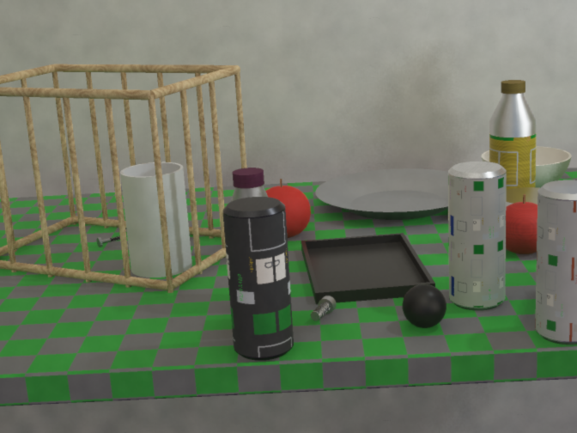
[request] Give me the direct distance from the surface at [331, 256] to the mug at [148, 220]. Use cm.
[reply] 20.6
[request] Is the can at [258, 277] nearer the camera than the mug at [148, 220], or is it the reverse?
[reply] can
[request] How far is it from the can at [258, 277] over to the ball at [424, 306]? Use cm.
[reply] 15.7
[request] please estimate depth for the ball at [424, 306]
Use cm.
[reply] 82.6
